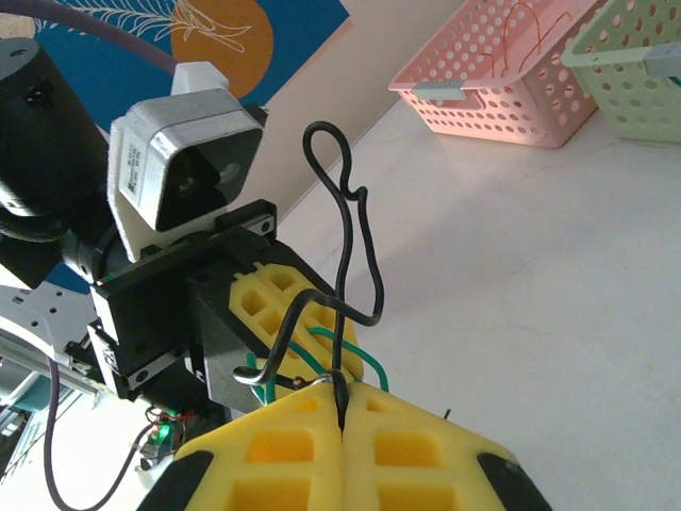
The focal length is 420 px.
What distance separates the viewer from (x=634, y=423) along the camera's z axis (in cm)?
20.0

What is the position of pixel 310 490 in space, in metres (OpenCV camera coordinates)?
(-0.004, 0.032, 0.056)

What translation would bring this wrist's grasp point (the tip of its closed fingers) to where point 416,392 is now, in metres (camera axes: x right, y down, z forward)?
(0.054, 0.063, 0.202)

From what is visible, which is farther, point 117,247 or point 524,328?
point 524,328

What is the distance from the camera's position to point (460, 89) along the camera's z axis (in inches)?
14.16

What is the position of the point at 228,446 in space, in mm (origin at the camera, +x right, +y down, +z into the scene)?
(-17, 30, 66)

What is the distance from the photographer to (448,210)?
1.322 feet

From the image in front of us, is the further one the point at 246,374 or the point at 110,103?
the point at 110,103

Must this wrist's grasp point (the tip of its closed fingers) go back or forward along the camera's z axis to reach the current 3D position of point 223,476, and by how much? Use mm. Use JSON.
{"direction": "back", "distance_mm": 36}

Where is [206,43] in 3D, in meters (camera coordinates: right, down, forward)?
(-0.203, -0.328, 0.642)

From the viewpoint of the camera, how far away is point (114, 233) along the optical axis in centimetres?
20.5

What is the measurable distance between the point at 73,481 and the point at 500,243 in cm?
66.6

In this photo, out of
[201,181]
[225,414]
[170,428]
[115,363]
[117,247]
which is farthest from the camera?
[170,428]

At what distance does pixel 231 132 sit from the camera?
139 mm

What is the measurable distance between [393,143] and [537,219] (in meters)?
0.30

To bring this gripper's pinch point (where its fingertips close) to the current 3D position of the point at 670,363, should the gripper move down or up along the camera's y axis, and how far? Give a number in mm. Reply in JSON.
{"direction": "down", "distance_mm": 20}

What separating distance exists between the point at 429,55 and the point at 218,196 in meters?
0.42

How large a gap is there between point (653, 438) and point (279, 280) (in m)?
0.19

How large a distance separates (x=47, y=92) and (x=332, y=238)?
0.37 metres

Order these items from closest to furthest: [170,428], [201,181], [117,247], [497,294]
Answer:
[201,181] < [117,247] < [497,294] < [170,428]

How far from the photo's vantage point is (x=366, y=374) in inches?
13.43

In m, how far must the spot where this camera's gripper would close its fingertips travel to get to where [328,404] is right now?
0.01

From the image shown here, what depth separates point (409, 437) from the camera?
7.2 cm

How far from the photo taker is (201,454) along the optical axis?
63 millimetres

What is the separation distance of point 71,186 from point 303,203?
477 mm

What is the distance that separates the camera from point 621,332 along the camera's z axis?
0.23 m

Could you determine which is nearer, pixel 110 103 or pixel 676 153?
pixel 676 153
